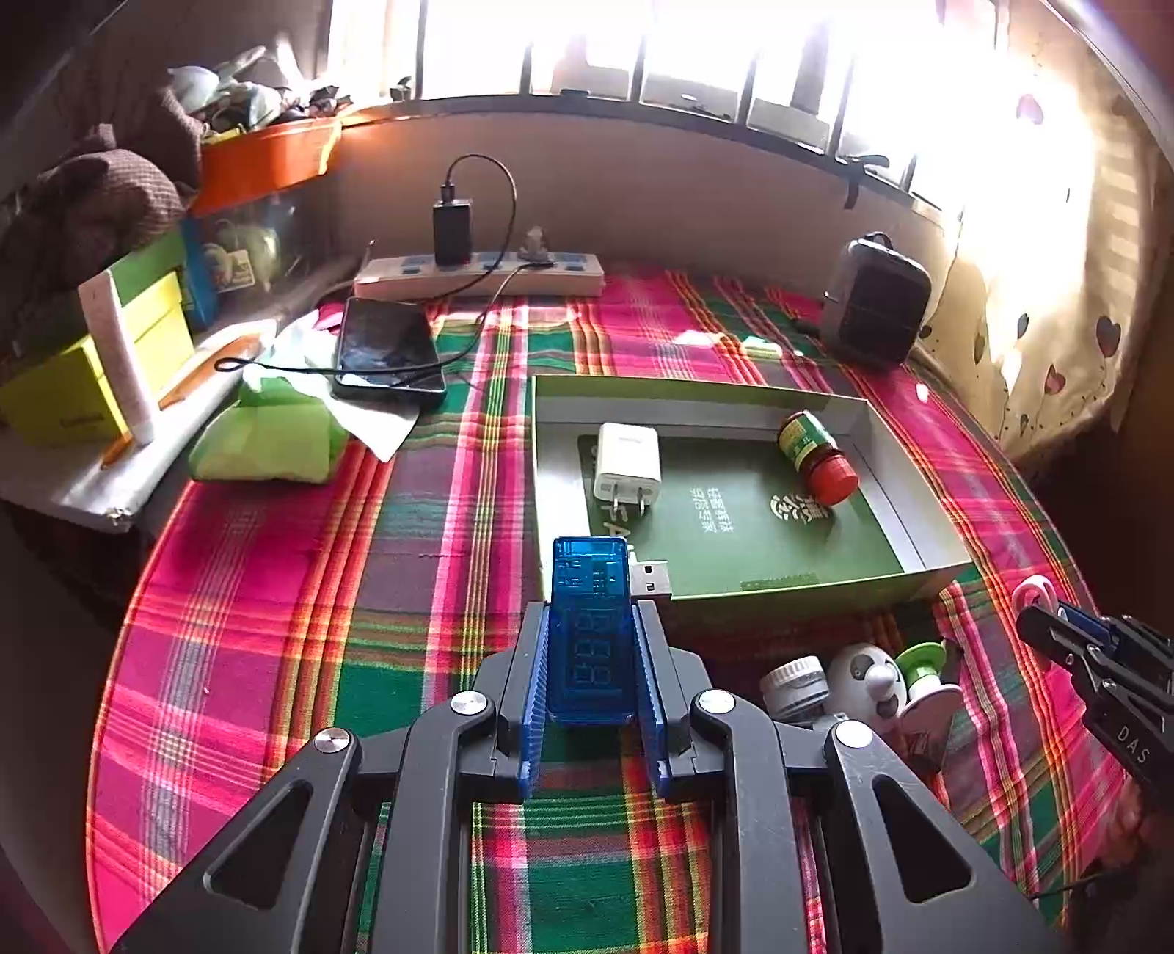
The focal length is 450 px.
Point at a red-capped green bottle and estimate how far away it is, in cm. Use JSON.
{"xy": [816, 456], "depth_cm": 24.0}
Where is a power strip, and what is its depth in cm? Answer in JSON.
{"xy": [480, 274], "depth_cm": 39.3}
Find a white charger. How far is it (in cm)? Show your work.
Location: (626, 464)
Endpoints: (595, 469), (660, 474)
Apparent span = sqrt((660 - 595)^2 + (474 - 469)^2) = 65 px
Actual span ≈ 3.3 cm
Distance = focal length * actual span / apparent span = 450 * 3.3 / 65 = 22.8 cm
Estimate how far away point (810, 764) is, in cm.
6.1
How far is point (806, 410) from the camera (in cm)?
28.2
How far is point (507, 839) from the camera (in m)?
0.124
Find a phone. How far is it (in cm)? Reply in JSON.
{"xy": [389, 353], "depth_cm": 28.3}
